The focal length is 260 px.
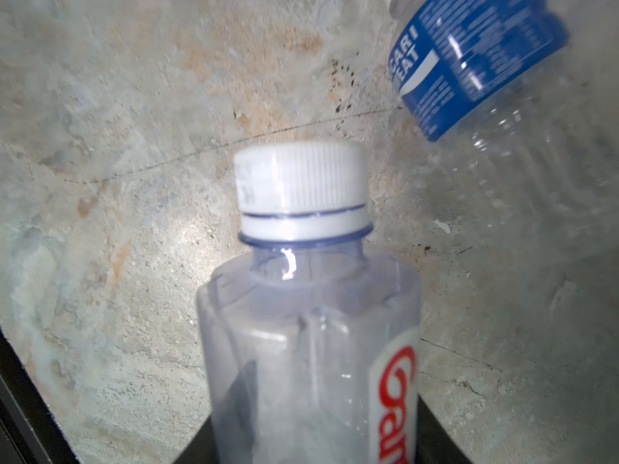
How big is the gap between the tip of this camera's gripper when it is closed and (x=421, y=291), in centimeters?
9.6

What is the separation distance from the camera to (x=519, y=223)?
155 mm

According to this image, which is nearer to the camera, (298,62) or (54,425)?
(298,62)

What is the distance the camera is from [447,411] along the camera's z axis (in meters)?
0.161

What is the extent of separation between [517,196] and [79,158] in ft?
0.937

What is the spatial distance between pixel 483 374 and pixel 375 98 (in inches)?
6.86

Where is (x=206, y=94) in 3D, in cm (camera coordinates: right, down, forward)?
(-6.7, -8.5, 17.4)

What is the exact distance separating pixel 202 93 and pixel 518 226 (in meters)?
0.214

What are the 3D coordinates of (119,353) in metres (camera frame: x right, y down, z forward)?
(-0.128, 0.077, 0.183)

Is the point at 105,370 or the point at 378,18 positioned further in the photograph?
the point at 105,370

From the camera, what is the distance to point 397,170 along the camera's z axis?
0.162 metres

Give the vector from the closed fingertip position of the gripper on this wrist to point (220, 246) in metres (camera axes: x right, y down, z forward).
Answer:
(-0.060, -0.040, 0.080)

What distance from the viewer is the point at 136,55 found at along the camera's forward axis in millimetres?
178

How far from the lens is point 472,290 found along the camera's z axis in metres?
0.158

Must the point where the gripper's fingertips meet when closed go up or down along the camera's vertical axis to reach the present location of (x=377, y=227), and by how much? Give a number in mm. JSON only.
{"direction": "up", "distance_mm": 52}

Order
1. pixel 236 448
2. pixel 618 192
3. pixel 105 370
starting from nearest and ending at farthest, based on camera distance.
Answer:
1. pixel 236 448
2. pixel 618 192
3. pixel 105 370

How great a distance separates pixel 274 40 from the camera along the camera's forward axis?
16.9cm

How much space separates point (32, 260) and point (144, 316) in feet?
0.290

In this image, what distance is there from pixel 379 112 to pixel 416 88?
42 mm

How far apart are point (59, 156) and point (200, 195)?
0.104 meters

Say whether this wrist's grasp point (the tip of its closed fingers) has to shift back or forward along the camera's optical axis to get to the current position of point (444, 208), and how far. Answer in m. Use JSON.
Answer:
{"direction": "forward", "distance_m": 0.064}

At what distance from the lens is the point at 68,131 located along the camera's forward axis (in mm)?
184

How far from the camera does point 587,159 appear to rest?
0.150 meters

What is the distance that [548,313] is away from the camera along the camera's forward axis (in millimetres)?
154

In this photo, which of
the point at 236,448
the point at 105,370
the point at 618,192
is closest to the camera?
the point at 236,448

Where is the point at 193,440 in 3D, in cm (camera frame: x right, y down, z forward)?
(-2.7, 4.6, 6.3)

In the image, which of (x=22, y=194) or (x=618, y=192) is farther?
(x=22, y=194)
